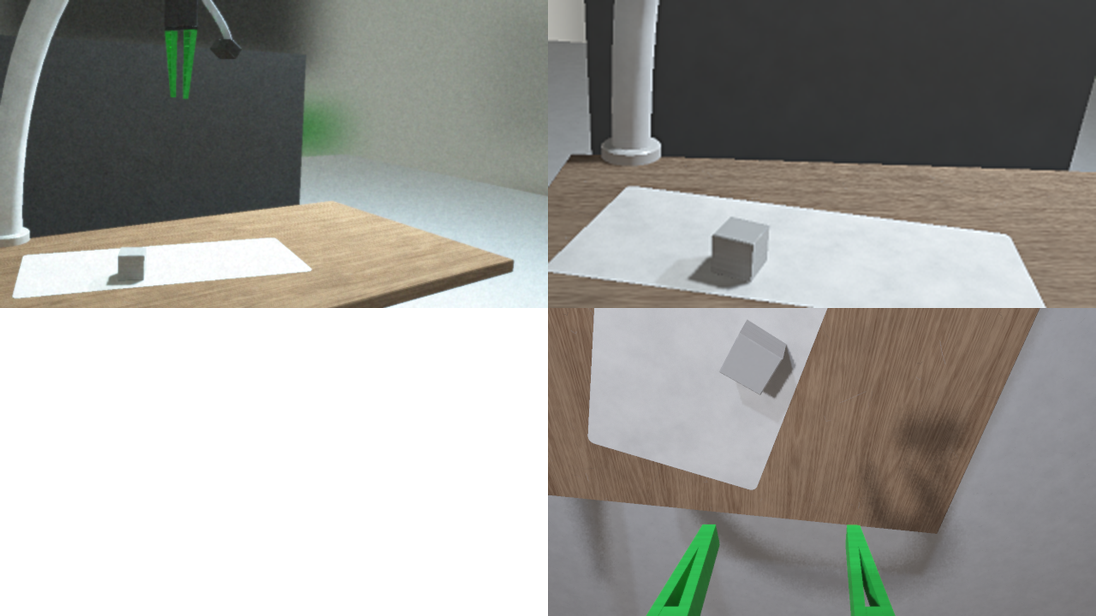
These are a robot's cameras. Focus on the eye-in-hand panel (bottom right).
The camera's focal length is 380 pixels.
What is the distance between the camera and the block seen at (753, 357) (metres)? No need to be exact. 0.37
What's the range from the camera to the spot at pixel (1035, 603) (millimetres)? 1749
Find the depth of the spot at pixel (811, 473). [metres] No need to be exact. 0.52
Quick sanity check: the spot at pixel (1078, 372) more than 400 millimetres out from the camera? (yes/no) Yes.
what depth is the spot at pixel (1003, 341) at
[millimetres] 412
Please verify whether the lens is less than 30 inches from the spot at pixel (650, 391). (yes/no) Yes.
